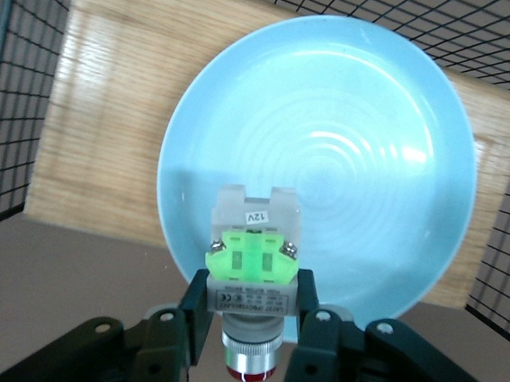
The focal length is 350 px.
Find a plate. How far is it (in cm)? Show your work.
Pixel: (344, 130)
Opposite edges: (170, 123), (473, 203)
Size in pixels = √((473 - 170)² + (203 - 123)²) = 313 px
Real size ≈ 18.3 cm
Distance from the camera = focal length · real size / size in pixels = 350 · 18.3 / 313 = 20.5 cm
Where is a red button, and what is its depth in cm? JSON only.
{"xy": [253, 265], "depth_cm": 13.9}
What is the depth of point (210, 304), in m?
0.14
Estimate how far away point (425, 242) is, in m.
0.22
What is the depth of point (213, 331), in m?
0.38
